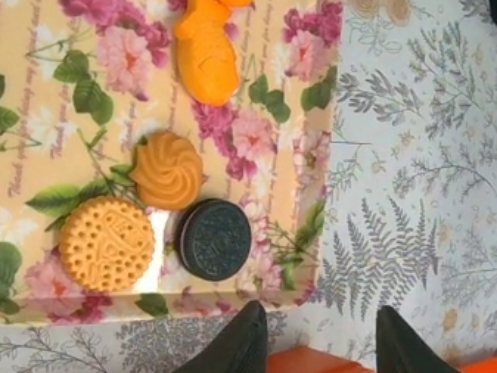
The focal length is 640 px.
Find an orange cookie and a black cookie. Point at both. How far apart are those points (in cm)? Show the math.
Orange cookie: pixel (165, 174), depth ≈ 32.7 cm
Black cookie: pixel (213, 232), depth ≈ 35.4 cm
Gap in the image plane ≈ 3.5 cm
Depth gap = 35.4 - 32.7 = 2.7 cm
Total distance = sqrt(gap in the image plane^2 + depth gap^2) = sqrt(3.5^2 + 2.7^2) = 4.4 cm
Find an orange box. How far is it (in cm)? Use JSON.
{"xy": [304, 372], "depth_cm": 38.3}
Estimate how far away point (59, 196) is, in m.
0.30
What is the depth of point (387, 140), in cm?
48.3
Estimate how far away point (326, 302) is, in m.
0.45
